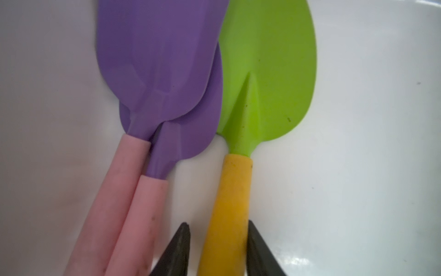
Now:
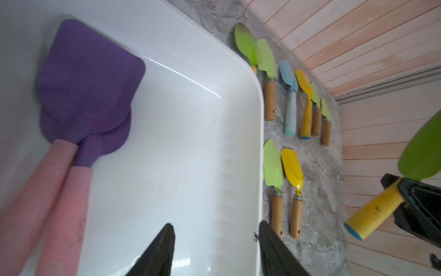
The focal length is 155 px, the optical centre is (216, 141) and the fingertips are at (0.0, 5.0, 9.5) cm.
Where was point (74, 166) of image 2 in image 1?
[142, 175]
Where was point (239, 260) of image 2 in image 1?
out of view
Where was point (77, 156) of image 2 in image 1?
[148, 160]
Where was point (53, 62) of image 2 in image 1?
[109, 24]
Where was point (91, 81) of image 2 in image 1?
[157, 37]
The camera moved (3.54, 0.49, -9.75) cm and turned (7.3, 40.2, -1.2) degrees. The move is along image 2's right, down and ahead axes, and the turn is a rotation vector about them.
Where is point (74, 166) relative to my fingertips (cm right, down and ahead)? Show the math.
In image 1: (142, 175)
Lens distortion: small
Corrected for the turn = (142, 175) rotated by (-7.3, -40.2, 1.2) degrees = (-152, 250)
Disparity in x = -152 - 74 = -226 px
Pixels from centre = -152 - 216 = -368 px
Depth = (focal length · move right - pixels from centre · move ahead) / disparity = (155 · 3.54 - (-368) · (-9.75)) / (-226) = (548.7 - 3588) / (-226) = -3039.3 / (-226) = 13.4 cm
Right of the camera ≈ -12.4 cm
Down from the camera ≈ 2.0 cm
Offset = (right, down, depth) - fingertips = (-12.4, 2.0, 13.4) - (0.0, 5.0, 9.5) = (-12.4, -3.0, 3.9) cm
Between the fingers? no
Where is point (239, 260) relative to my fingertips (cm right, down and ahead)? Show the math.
In image 1: out of view, so can't triangulate
Depth ≈ 19.7 cm
Right of the camera ≈ 3.0 cm
Down from the camera ≈ 14.3 cm
Offset = (right, down, depth) - fingertips = (3.0, 14.3, 19.7) - (0.0, 5.0, 9.5) = (3.0, 9.3, 10.2) cm
Between the fingers? no
